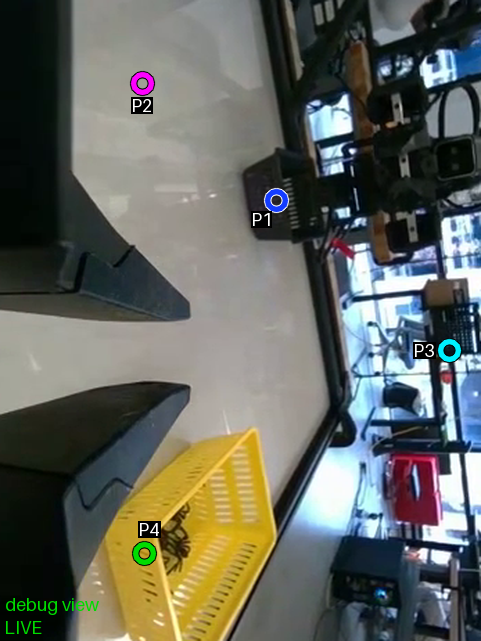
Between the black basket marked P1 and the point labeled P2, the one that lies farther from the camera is the black basket marked P1.
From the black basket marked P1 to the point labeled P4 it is 411 mm.
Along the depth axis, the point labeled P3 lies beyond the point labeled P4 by 2770 mm.
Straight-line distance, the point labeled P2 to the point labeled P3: 3074 mm.
